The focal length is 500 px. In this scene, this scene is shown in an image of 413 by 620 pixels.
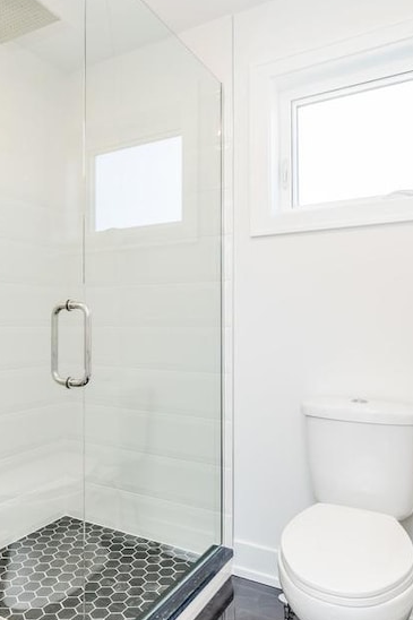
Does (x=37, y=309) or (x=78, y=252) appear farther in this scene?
(x=37, y=309)

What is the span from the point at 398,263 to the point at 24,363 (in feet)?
5.18

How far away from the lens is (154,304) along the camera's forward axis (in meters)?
1.92

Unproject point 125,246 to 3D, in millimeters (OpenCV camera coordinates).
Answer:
(-307, -238, 1827)

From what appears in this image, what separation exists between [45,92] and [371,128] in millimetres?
1305

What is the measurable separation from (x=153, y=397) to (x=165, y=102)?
1.16 meters

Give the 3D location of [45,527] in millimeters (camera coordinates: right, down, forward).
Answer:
(-704, 948, 2119)

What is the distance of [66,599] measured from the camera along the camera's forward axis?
1702 mm

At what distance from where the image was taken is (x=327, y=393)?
6.22 feet

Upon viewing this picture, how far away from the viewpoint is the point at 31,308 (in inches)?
84.7

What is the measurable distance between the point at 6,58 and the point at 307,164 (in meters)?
1.30

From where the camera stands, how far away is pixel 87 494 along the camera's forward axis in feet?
6.22

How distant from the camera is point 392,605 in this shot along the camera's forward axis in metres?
1.19

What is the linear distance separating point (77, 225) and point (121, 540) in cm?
123

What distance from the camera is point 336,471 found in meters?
1.70

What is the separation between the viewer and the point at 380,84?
6.31ft

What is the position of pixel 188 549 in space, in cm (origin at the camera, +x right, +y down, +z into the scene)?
(-8, 95, 197)

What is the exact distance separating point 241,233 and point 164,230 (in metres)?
0.34

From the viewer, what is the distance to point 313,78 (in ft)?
6.56
